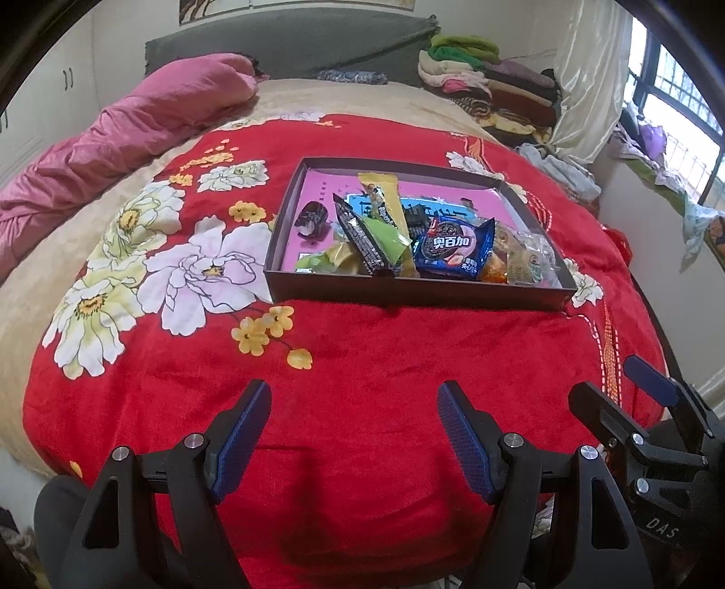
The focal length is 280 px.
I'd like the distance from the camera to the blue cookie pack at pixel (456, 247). 224 millimeters
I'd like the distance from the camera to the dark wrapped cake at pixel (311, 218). 256 millimeters
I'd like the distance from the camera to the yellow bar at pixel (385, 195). 231 millimeters
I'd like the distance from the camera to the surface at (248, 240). 262 millimeters
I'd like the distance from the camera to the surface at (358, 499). 141 millimeters
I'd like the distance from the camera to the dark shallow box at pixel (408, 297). 221 millimeters
